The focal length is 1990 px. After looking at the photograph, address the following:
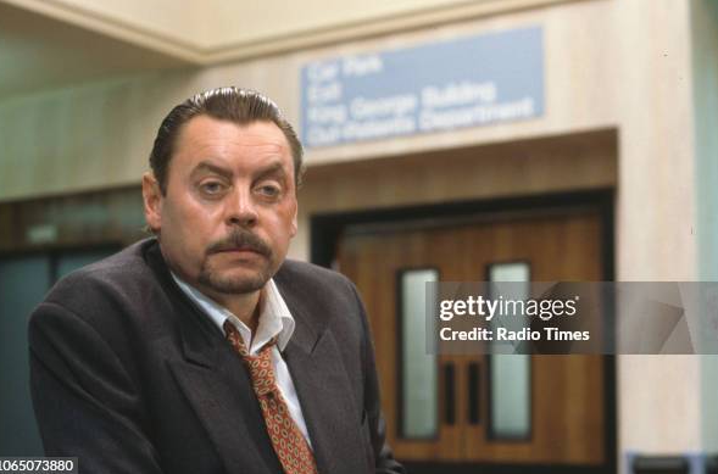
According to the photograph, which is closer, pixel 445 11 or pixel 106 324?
pixel 106 324

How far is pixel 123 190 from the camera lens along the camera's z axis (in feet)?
35.0

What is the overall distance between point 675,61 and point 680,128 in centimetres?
28

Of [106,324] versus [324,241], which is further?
[324,241]

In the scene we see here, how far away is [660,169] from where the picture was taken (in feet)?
24.8

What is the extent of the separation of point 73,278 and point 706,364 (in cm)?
521

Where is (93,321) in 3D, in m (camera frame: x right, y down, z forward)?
(-0.31, 0.10, 2.31)

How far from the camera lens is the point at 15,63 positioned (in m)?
9.75

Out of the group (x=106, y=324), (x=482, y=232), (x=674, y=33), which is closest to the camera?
(x=106, y=324)

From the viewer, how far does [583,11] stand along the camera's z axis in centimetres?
805

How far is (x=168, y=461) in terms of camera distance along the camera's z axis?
2.30 meters

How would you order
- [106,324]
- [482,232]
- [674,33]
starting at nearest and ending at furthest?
[106,324] → [674,33] → [482,232]

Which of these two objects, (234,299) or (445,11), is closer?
(234,299)

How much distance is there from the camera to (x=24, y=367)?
1138 centimetres

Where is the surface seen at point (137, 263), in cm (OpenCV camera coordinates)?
(-28, 3, 249)

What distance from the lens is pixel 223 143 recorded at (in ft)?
7.68

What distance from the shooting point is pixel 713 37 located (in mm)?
7661

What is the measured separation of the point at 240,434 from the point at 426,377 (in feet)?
24.2

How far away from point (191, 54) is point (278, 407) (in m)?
7.43

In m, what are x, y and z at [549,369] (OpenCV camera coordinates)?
(0.86, 0.60, 9.06)

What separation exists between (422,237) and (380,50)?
123cm

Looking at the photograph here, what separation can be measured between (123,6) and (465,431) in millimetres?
2561

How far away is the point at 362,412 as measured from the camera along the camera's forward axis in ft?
9.06
